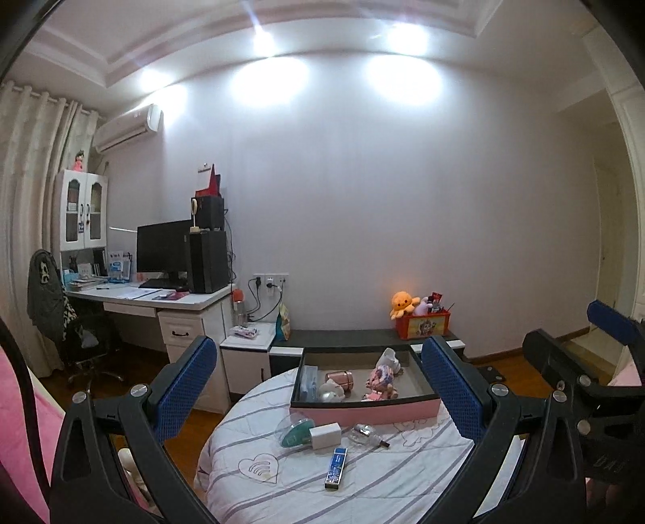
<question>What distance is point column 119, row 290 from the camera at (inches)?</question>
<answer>52.5 inches.</answer>
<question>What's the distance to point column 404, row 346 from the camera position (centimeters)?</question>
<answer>58.1 centimeters.</answer>
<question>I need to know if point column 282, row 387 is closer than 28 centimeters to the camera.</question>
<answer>No.</answer>
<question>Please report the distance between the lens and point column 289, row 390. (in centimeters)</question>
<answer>49.1 centimeters.</answer>
